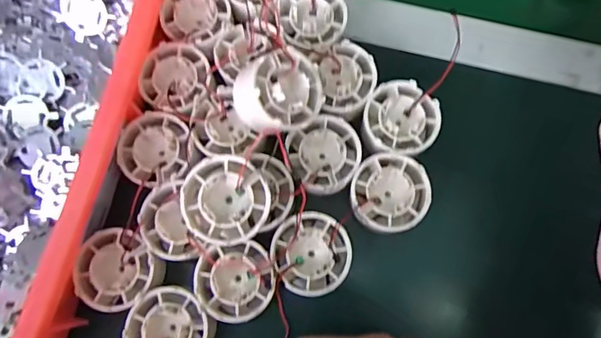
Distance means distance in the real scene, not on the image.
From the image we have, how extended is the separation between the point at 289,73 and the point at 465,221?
0.22 metres

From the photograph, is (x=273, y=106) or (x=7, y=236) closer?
(x=273, y=106)

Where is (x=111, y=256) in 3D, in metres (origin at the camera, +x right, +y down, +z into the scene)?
(-0.129, 0.059, 0.308)

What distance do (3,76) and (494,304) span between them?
1.442 ft

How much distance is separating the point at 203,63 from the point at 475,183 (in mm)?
258

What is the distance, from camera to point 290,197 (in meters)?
0.30

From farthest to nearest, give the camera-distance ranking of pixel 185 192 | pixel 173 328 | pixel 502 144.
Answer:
pixel 502 144 > pixel 173 328 > pixel 185 192

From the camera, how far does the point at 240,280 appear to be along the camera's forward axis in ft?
1.00

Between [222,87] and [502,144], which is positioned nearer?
[222,87]

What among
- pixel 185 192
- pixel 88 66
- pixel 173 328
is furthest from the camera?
pixel 88 66

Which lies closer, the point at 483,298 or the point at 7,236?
the point at 7,236

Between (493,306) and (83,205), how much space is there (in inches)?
13.16

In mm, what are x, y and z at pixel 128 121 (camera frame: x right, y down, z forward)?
(-120, -33, 315)

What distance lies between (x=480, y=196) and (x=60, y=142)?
35.0 cm

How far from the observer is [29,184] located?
0.32m

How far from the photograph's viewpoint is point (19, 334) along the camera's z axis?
248 mm

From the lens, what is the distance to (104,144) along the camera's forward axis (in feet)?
0.92

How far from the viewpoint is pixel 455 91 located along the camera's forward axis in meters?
0.40

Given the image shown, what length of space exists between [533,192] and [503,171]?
3.0 cm

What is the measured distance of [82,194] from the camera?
0.27 meters

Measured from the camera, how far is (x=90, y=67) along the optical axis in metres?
0.34

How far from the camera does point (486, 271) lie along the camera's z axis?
1.316 feet

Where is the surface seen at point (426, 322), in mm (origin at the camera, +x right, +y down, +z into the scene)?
(114, 140, 411)
